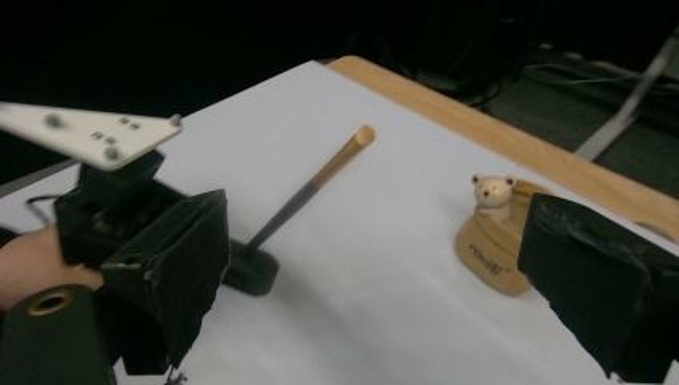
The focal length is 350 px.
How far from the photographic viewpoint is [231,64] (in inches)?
49.88

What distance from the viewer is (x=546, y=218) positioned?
0.079 metres

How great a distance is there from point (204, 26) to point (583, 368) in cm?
125.6

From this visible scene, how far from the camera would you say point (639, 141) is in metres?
1.413

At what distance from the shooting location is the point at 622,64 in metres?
1.765

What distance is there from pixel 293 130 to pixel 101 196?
315 mm

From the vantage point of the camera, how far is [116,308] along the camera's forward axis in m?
0.061

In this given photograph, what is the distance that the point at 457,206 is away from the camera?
393 millimetres

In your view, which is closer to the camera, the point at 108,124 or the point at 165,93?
the point at 108,124

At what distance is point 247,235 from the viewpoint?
0.370 meters

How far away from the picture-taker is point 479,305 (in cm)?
31.2

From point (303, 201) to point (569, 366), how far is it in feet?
0.837

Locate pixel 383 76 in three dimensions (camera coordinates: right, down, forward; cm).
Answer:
(8.1, -21.1, 63.6)

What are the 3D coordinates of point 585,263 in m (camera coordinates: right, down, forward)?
(0.049, 0.014, 0.069)

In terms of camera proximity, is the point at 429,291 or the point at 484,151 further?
the point at 484,151

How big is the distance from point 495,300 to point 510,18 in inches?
64.69

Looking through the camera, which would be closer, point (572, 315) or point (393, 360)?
point (572, 315)
